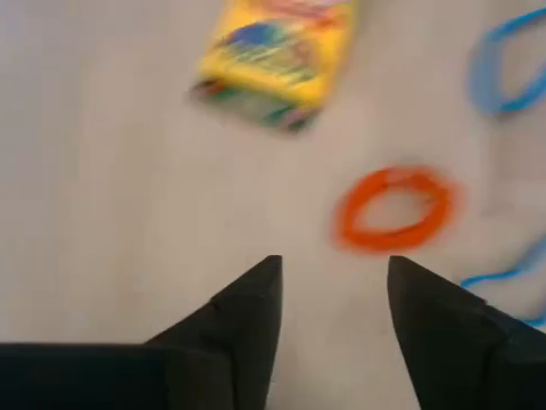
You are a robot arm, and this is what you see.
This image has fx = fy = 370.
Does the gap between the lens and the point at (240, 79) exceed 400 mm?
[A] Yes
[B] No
B
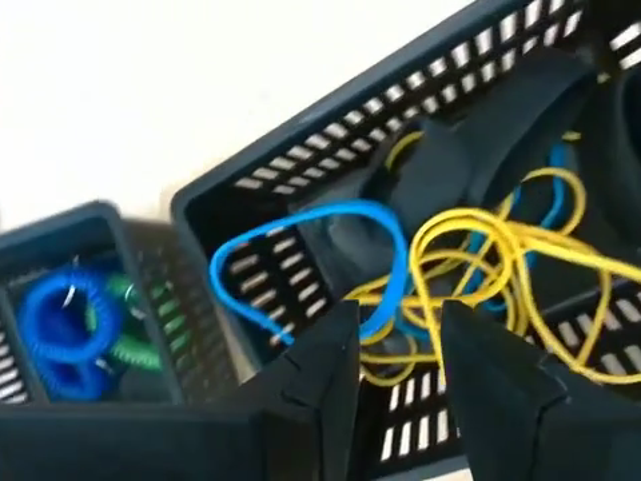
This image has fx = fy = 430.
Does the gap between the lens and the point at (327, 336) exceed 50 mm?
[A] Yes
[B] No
A
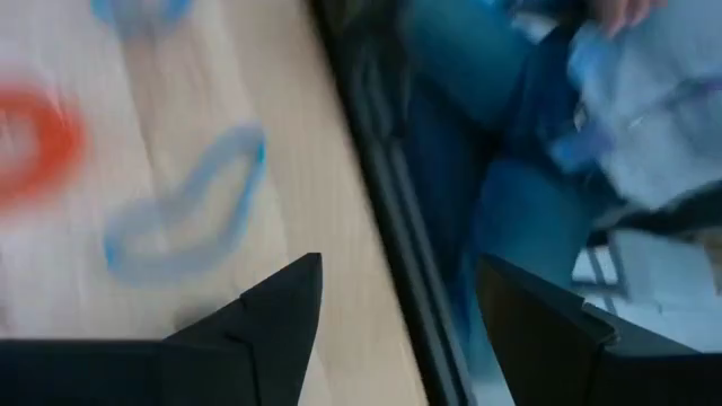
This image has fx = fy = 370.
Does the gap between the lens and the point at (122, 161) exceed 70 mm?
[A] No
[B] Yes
B
